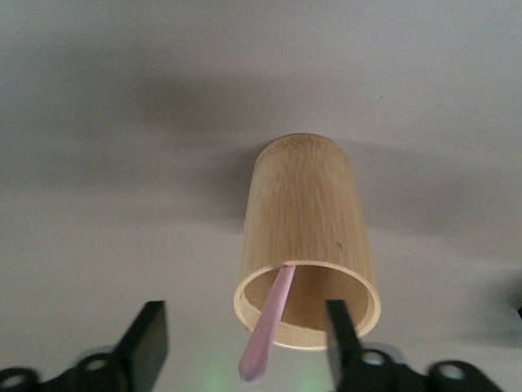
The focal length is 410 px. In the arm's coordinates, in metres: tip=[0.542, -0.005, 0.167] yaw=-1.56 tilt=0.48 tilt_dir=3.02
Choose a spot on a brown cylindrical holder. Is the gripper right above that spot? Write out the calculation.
Brown cylindrical holder: at (305, 216)
Where the gripper would land: (246, 315)
Gap right in the image ≈ 0.025 m
Gap up in the image ≈ -0.011 m (measured in the arm's xy plane; from this camera angle, the point appears above the landing spot)
Image right, in the arm's axes = (cos(yaw), sin(yaw)) = (cos(-1.56), sin(-1.56)) = (0.011, -1.000)
Image up, in the arm's axes = (-sin(yaw), cos(yaw)) = (1.000, 0.011)
Move = gap right · image right + gap up · image up = 0.025 · (0.011, -1.000) + (-0.011) · (1.000, 0.011) = (-0.011, -0.025) m
Goal = tip + move = (0.542, -0.005) + (-0.011, -0.025) = (0.531, -0.030) m
Length of the move = √((-0.011)² + (-0.025)²) = 0.027 m
Lined up (within 0.02 m)? 0.027 ≥ 0.02, so no
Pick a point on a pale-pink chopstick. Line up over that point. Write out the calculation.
Pale-pink chopstick: at (255, 356)
Where the gripper would land: (246, 315)
Gap right in the image ≈ 0.006 m
Gap up in the image ≈ 0.008 m (measured in the arm's xy plane; from this camera angle, the point appears below the landing spot)
Image right, in the arm's axes = (cos(yaw), sin(yaw)) = (cos(-1.56), sin(-1.56)) = (0.011, -1.000)
Image up, in the arm's axes = (-sin(yaw), cos(yaw)) = (1.000, 0.011)
Move = gap right · image right + gap up · image up = 0.006 · (0.011, -1.000) + 0.008 · (1.000, 0.011) = (0.008, -0.006) m
Goal = tip + move = (0.542, -0.005) + (0.008, -0.006) = (0.550, -0.011) m
Length of the move = √(0.008² + (-0.006)²) = 0.010 m
Lined up before moving (within 0.02 m)? 0.010 < 0.02, so yes
